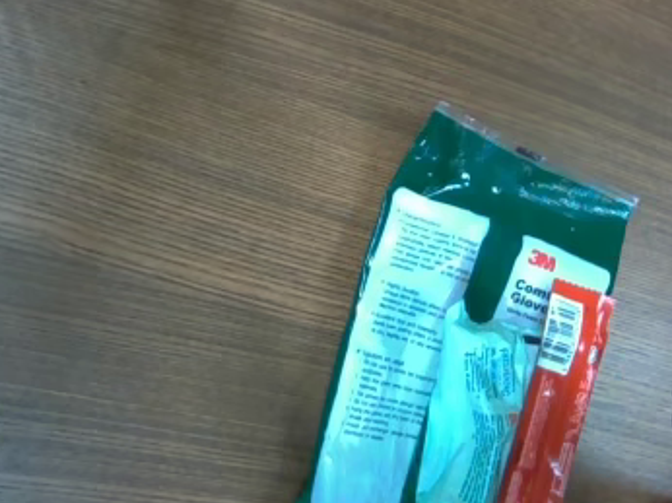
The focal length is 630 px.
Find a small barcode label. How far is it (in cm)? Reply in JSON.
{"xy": [564, 325], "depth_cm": 27.9}
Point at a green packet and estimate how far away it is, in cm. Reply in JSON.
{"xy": [494, 228], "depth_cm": 31.3}
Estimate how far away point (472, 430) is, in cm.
27.2
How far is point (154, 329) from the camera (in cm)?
27.8
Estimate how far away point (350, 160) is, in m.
0.310
